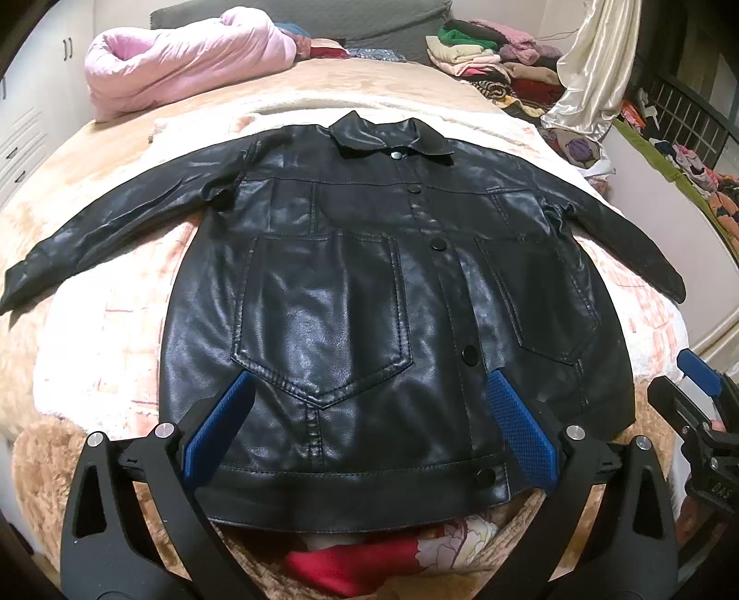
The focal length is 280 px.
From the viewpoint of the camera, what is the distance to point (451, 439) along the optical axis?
159 millimetres

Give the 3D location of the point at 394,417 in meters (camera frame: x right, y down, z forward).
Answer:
(0.015, 0.077, 0.164)

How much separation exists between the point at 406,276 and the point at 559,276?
0.180 metres

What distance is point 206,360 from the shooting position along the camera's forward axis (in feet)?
0.535

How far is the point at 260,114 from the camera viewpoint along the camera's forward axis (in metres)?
0.480

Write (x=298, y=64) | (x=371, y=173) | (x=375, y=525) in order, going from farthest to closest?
(x=298, y=64), (x=371, y=173), (x=375, y=525)

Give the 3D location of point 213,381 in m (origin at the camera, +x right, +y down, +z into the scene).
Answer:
(-0.100, 0.057, 0.157)

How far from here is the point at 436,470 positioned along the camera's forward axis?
0.146 m

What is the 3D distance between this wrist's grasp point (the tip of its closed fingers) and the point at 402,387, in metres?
0.057

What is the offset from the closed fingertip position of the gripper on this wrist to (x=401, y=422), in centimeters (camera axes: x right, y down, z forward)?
(2.0, 4.5, 3.2)

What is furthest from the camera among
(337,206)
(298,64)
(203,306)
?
(298,64)

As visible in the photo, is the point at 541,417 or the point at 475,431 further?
the point at 475,431

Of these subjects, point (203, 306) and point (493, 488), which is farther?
point (203, 306)

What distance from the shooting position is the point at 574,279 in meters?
0.258

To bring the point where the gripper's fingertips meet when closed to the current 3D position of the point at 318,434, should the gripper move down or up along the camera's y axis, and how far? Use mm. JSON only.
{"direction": "down", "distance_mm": 48}

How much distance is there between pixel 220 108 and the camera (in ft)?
1.648

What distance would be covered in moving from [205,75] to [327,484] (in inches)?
45.03

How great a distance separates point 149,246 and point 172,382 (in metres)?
0.171

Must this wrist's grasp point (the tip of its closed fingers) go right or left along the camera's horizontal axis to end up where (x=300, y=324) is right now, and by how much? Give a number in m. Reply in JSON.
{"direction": "left", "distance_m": 0.047}

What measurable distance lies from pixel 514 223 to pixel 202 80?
1.061 m

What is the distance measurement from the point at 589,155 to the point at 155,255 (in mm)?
1871

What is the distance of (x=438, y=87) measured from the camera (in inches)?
35.85

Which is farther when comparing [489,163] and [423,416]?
[489,163]

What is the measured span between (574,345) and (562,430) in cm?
19.6

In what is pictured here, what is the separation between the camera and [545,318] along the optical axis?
223 mm

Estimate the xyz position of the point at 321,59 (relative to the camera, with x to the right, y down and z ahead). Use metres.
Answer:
(-0.268, -1.304, 1.165)

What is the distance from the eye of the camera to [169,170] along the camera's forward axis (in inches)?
11.53
